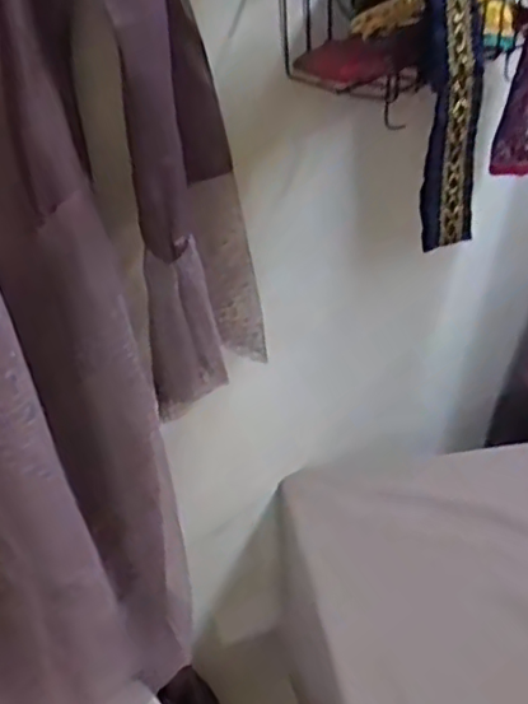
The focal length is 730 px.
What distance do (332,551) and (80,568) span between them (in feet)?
0.865

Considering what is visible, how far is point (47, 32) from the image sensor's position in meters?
0.408

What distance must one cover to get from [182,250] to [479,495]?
442 millimetres

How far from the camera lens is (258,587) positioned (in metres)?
0.898

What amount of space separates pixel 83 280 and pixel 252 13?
0.243 metres

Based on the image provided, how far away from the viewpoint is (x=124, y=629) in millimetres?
656

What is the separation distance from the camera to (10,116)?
422 mm

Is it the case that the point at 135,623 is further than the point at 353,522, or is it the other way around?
the point at 353,522

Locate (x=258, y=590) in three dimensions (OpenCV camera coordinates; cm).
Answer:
(-0.5, 29.2, 90.0)

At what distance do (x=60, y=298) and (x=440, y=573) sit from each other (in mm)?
451

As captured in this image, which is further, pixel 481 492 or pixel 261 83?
pixel 481 492

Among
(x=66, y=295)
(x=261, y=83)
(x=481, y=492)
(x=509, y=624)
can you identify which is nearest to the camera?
(x=66, y=295)

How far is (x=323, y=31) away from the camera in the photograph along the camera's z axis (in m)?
0.592

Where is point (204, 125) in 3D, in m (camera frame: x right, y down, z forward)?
(-0.042, -0.160, 0.520)

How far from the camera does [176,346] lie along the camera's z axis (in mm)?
547

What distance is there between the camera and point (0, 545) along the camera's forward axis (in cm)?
53.6

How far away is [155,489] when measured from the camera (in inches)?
23.66

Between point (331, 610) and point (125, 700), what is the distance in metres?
0.219

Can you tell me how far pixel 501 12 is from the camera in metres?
0.568

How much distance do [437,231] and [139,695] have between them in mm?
527

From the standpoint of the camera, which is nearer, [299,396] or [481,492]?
[481,492]

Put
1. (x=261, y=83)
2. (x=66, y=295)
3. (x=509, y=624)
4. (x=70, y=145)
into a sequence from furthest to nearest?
(x=509, y=624) > (x=261, y=83) > (x=66, y=295) > (x=70, y=145)

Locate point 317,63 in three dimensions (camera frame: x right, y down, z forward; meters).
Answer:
(0.044, -0.237, 0.598)
